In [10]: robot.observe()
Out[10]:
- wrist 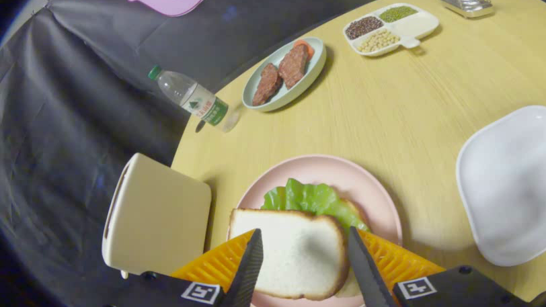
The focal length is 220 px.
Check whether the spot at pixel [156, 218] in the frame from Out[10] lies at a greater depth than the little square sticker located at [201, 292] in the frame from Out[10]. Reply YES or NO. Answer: YES.
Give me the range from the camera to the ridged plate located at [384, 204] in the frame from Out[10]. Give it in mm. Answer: 174 millimeters.
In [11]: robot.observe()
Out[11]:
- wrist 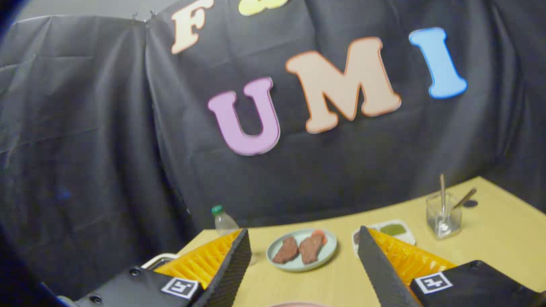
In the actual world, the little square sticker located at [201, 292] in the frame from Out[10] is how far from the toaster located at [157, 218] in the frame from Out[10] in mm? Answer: 270 millimeters.
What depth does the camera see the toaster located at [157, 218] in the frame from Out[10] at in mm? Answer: 285 millimeters.
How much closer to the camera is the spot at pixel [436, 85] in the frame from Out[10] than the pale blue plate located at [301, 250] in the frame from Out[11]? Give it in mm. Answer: 359 millimeters.
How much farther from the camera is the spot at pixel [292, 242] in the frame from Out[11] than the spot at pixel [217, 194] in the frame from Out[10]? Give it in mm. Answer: 211 millimeters.
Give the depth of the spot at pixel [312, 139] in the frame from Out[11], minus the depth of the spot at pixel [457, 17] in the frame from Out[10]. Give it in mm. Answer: 611 millimeters.
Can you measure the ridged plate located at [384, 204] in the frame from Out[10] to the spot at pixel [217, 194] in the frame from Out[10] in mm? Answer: 307 millimeters.
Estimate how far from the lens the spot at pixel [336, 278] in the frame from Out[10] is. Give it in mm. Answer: 138 millimeters.
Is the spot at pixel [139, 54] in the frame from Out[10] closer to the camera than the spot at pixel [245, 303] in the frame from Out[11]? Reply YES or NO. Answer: NO.
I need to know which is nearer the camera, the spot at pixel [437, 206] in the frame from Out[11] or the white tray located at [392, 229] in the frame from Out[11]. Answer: The spot at pixel [437, 206] in the frame from Out[11].
